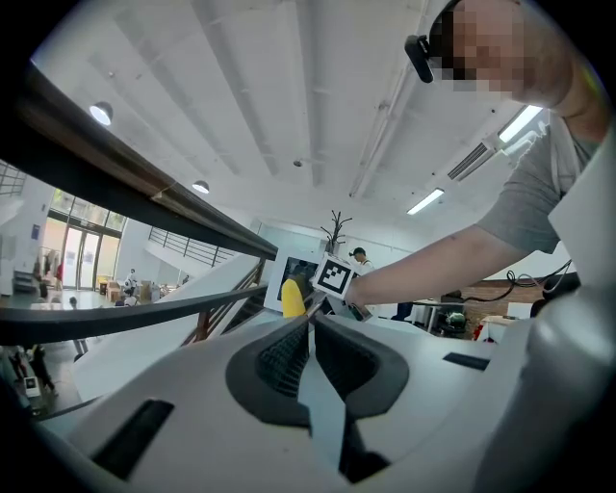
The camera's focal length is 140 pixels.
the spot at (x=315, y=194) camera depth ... 442.7 centimetres.
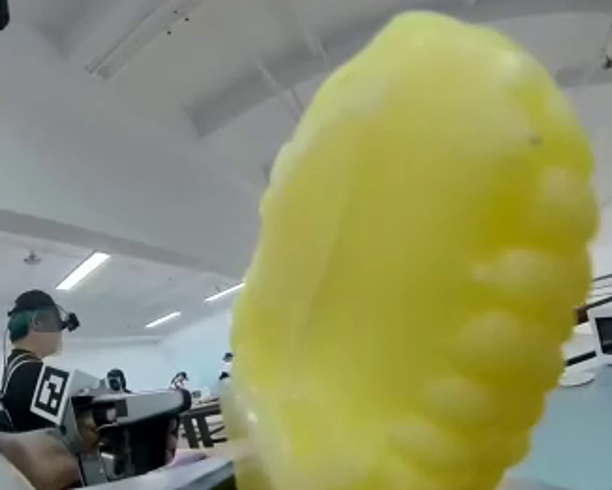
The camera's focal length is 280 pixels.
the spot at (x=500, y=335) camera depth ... 5.6 centimetres.
